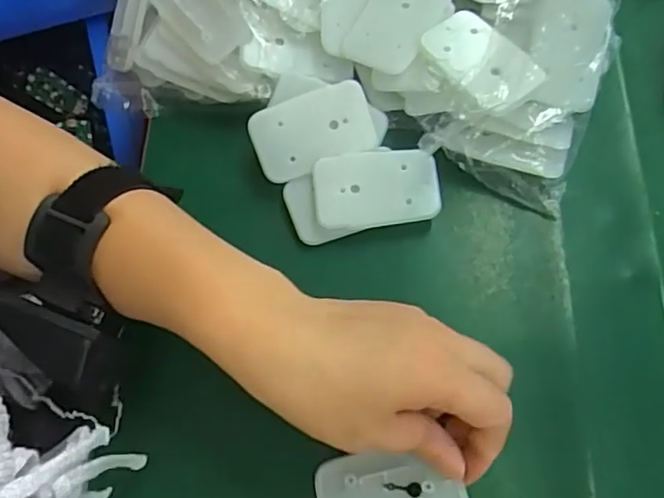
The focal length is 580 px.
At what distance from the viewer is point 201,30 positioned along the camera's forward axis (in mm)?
334

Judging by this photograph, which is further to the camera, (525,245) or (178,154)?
(178,154)

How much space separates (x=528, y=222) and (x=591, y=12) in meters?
0.12

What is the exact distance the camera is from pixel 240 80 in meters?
0.34

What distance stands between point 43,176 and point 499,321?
243mm

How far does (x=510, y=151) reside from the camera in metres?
0.32

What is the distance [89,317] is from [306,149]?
144mm

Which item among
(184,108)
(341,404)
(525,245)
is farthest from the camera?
(184,108)

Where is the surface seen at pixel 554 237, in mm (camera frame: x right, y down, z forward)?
(123, -6, 319)

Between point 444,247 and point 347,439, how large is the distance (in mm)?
132

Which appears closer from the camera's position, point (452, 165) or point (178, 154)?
point (452, 165)

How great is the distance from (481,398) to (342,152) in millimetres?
158

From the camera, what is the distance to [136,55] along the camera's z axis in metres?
0.35

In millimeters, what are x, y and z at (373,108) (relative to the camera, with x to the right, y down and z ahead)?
(25, -83, 338)

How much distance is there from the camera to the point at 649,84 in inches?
14.57

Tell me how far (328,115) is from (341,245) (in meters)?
0.07

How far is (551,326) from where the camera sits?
0.30m

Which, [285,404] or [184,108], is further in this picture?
[184,108]

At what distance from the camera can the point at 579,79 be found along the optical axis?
1.031ft

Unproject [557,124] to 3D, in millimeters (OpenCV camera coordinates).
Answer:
(123, -68, 313)

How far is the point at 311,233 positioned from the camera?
32.3 centimetres

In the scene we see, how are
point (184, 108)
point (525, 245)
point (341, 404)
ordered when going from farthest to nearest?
point (184, 108)
point (525, 245)
point (341, 404)

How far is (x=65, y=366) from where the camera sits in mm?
264
